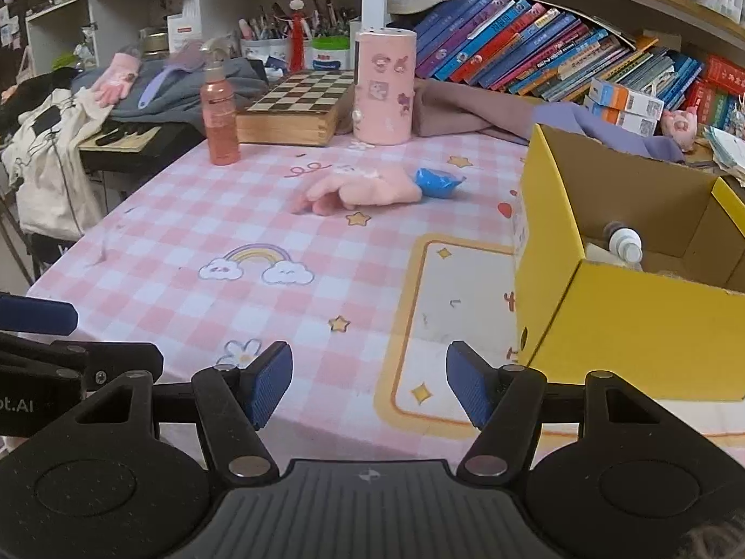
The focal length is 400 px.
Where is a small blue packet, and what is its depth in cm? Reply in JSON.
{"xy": [436, 182], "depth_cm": 43.0}
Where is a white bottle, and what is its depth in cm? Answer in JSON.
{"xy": [622, 243], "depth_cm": 31.2}
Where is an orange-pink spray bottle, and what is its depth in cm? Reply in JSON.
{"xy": [219, 116], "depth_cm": 46.0}
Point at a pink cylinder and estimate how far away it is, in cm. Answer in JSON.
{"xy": [382, 86], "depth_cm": 50.5}
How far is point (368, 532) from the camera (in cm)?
4.1
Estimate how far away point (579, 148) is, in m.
0.345
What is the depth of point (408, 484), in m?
0.050
